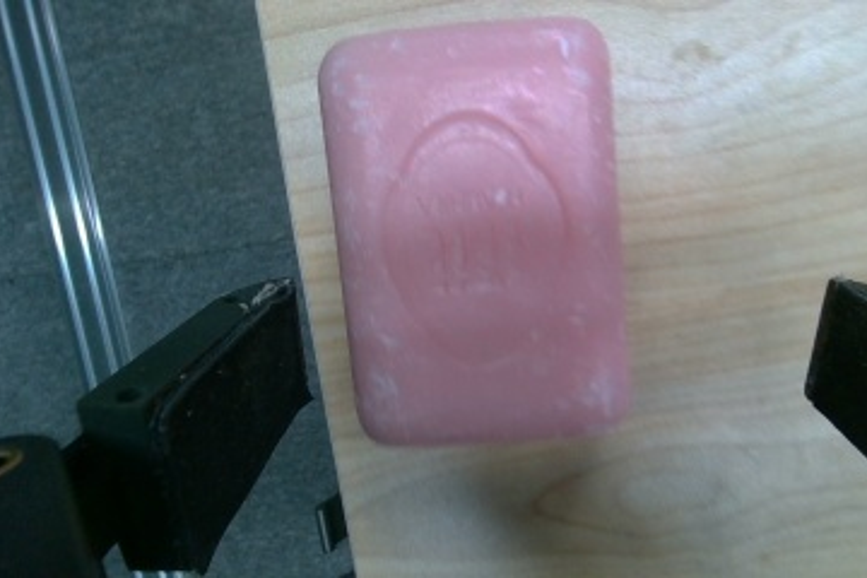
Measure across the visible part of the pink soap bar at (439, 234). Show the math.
Physical span ≈ 5.1 cm
Opposite edges: (338, 241), (617, 223)
Span in pixels = √((617 - 338)² + (241 - 223)²) = 280 px
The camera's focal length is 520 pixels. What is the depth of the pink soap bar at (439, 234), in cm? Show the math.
Distance from the camera = focal length · physical span / span in pixels = 520 · 5.1 / 280 = 9.5 cm
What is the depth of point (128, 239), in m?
0.826
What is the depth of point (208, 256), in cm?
81.6
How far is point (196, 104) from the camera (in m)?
0.792
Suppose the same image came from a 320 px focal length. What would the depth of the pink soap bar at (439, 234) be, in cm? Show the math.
Distance from the camera = focal length · physical span / span in pixels = 320 · 5.1 / 280 = 5.8 cm
